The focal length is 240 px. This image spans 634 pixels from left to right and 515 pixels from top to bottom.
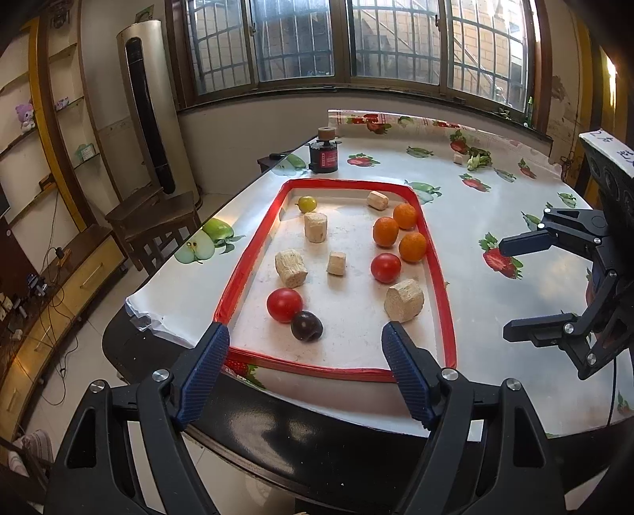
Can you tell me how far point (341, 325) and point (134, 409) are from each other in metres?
0.187

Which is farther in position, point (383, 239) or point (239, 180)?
point (239, 180)

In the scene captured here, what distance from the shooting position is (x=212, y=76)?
5.040 ft

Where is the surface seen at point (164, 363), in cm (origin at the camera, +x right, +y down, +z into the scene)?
(-13.4, 9.9, 19.0)

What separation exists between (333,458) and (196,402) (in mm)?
124

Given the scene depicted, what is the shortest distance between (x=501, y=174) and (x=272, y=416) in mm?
735

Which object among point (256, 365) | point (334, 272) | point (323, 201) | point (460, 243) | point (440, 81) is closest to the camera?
point (256, 365)

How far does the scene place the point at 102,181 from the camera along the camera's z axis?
4.363 ft

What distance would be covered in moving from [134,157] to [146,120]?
41.9 cm

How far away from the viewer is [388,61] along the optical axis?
3.616ft

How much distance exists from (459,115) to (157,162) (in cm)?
207.9

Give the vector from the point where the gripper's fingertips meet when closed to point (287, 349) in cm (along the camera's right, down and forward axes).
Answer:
(-1.5, 4.4, 7.2)

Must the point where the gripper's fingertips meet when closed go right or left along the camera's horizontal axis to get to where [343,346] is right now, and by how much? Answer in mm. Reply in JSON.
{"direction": "right", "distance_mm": 34}

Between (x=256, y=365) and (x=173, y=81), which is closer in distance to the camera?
(x=256, y=365)

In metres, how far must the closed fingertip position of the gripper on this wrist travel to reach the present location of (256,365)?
0.088

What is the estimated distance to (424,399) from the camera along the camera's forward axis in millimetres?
63

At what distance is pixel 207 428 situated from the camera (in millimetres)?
149

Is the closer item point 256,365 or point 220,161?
point 256,365

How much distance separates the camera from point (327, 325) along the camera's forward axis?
0.219 metres

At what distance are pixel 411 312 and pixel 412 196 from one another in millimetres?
222

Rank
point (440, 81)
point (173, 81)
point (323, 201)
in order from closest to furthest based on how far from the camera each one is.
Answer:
point (323, 201)
point (440, 81)
point (173, 81)

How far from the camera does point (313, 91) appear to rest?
1.250 m

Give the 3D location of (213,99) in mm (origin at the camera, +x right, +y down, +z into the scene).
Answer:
(-735, -1298, 1570)

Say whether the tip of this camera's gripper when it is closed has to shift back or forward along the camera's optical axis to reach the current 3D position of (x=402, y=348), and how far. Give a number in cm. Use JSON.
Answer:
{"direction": "back", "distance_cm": 4.1}

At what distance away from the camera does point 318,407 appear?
0.526 ft

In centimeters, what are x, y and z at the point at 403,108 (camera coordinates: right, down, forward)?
(57.8, -87.8, 113.6)

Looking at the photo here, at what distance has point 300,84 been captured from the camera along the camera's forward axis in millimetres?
1334
